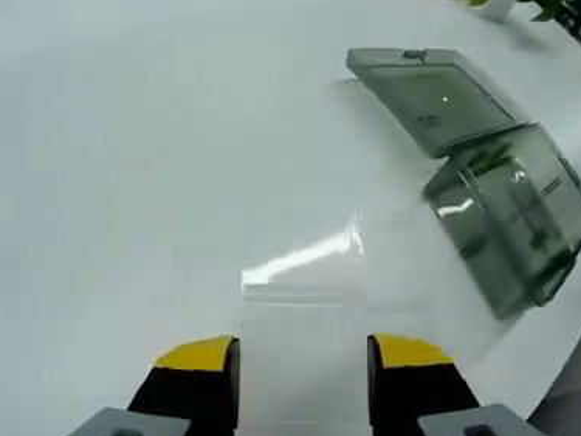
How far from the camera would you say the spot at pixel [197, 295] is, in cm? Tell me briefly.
Roughly 15.8cm from the viewpoint.
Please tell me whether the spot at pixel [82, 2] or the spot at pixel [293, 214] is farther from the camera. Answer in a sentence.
The spot at pixel [82, 2] is deeper.
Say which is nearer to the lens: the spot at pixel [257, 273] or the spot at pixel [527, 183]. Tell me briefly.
The spot at pixel [257, 273], I think.
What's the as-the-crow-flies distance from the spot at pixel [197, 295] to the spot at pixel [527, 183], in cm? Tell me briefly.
Roughly 30.7cm in a straight line.
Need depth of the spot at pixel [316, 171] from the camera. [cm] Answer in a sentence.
That's 21.0cm.
